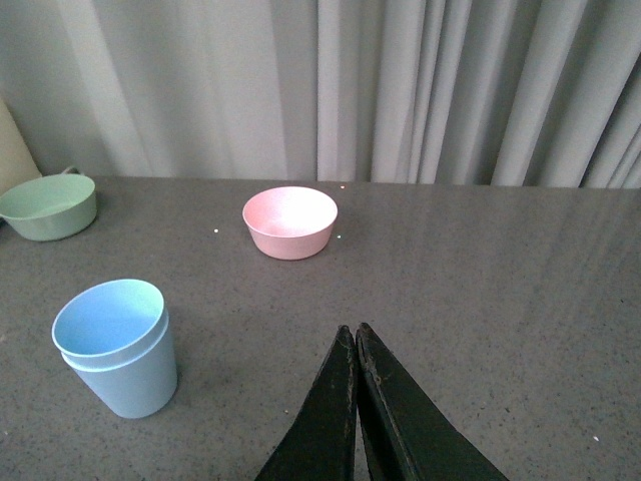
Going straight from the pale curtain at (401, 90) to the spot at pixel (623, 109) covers 335 mm.
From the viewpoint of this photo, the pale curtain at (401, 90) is 577 mm away.
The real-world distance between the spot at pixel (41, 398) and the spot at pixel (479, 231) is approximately 542 mm.
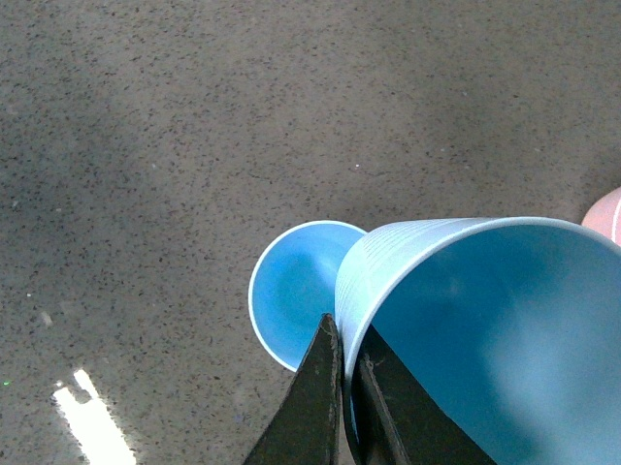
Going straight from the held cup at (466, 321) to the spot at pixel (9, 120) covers 305 mm.
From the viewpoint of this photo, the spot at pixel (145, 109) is 271 mm away.
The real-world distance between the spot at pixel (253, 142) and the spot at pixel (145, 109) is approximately 79 mm.
